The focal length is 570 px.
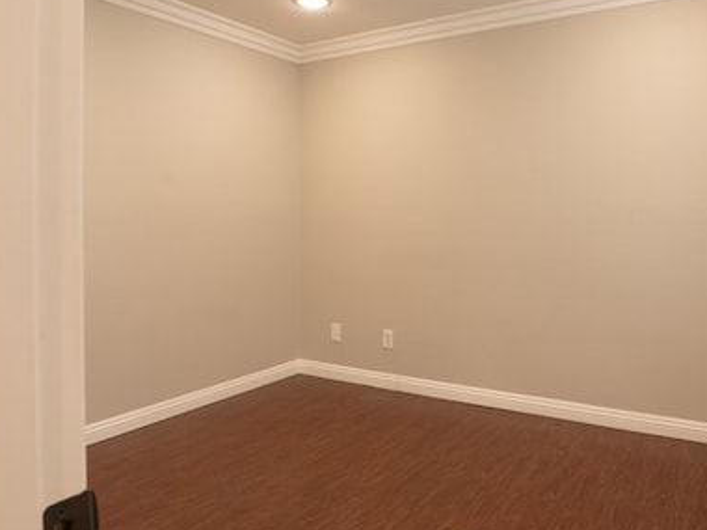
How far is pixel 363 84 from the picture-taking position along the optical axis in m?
4.01

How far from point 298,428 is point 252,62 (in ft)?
7.97

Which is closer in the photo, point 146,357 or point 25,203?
point 25,203

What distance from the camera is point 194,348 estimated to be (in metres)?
3.75

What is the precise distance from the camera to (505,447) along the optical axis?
9.83 feet

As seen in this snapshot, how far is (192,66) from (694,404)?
3.50m

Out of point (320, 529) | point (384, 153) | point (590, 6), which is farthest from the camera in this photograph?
point (384, 153)

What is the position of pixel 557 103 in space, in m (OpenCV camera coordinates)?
(1.20, -0.95, 3.20)

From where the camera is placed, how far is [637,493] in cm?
244

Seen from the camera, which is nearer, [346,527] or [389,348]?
[346,527]

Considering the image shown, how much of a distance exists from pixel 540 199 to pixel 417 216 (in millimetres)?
864

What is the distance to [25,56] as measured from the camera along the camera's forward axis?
1.64 feet

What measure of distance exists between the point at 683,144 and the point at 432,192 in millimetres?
1539

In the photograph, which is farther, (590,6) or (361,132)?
(361,132)

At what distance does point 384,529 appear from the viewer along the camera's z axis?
2.32 meters

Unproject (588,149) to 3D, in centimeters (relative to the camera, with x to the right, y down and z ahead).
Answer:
(135, -66, 311)

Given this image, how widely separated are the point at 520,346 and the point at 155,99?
2.62m

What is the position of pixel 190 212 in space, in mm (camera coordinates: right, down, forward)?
(-985, -332, 3677)

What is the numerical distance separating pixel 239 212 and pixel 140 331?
0.99 meters

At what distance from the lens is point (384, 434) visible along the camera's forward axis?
3261 mm

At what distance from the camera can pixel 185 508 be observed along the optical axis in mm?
2575

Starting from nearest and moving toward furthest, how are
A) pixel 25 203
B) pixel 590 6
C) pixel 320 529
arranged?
pixel 25 203 → pixel 320 529 → pixel 590 6

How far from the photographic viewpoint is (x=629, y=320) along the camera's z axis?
307 cm
